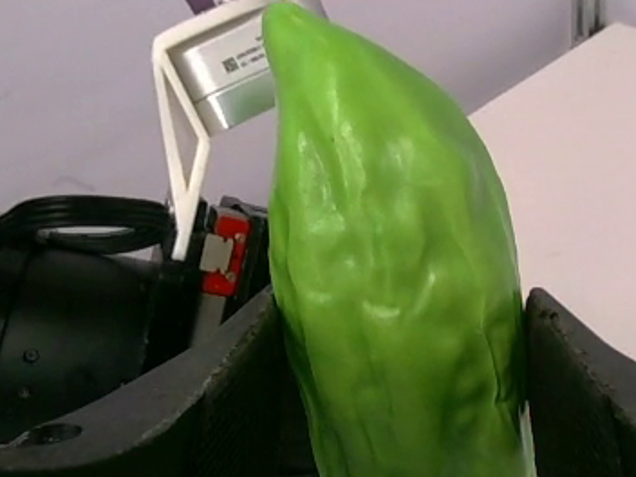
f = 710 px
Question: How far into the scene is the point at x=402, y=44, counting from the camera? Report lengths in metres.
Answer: That's 0.680 m.

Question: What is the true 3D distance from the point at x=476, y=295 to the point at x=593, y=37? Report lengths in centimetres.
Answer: My estimate is 69.2 cm.

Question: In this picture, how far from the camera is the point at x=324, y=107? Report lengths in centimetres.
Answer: 12.7 cm or so.

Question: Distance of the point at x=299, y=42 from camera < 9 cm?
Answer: No

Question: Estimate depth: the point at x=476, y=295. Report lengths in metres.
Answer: It's 0.125 m away.

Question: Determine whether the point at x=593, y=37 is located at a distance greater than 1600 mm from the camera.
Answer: No

